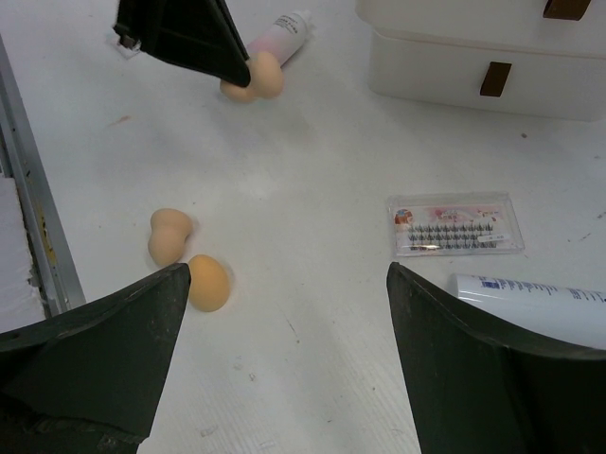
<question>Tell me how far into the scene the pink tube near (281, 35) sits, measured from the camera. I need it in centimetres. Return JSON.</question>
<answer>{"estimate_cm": 45.5}</answer>
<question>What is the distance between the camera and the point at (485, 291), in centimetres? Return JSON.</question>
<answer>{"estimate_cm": 28.5}</answer>
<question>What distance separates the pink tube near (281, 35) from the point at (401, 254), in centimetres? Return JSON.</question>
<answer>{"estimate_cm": 30.9}</answer>
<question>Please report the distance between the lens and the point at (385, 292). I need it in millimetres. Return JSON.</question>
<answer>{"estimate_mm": 335}</answer>
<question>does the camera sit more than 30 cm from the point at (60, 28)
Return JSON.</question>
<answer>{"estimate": true}</answer>
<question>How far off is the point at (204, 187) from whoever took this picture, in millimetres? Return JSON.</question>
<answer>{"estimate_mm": 406}</answer>
